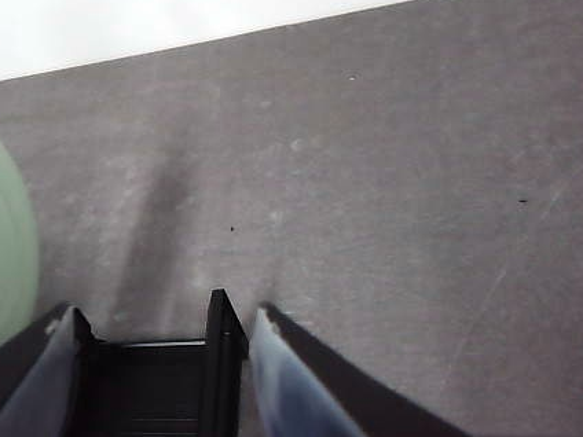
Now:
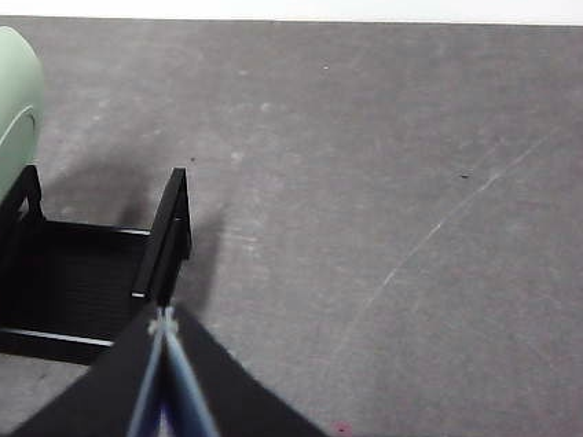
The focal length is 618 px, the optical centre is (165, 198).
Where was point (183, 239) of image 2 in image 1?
[238, 348]
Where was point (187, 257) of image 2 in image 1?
[246, 357]
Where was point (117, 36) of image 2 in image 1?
[130, 82]
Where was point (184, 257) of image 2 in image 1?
[244, 359]
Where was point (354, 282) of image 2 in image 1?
[422, 362]
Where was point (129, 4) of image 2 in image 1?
[135, 41]
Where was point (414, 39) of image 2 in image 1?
[443, 18]
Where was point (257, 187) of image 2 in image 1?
[304, 253]
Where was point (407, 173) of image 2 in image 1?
[460, 208]
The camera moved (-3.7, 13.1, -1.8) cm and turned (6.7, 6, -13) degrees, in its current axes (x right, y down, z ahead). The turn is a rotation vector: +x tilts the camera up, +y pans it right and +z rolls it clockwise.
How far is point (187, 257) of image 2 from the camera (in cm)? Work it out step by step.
Match in image 1: (246, 357)
Lens distortion: small
With the camera's turn undone = (246, 357) rotated by (-6.7, -6, 13) degrees = (136, 443)
Shift in y = 443 − 257 = 186 px
Pixels from centre = 443 − 198 = 245 px
Depth = (focal length × move down − pixels from centre × move ahead) / shift = (618 × 13.1 − 245 × (-1.8)) / 186 = (8095.8 − (-441)) / 186 = 8536.8 / 186 = 45.9 cm
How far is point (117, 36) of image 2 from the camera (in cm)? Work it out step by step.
Match in image 1: (130, 82)
Lens distortion: small
With the camera's turn undone = (130, 82) rotated by (-6.7, -6, 13) degrees = (85, 142)
Shift in y = 142 − 36 = 106 px
Pixels from centre = 142 − 198 = -56 px
Depth = (focal length × move down − pixels from centre × move ahead) / shift = (618 × 13.1 − (-56) × (-1.8)) / 106 = (8095.8 − 100.8) / 106 = 7995 / 106 = 75.4 cm
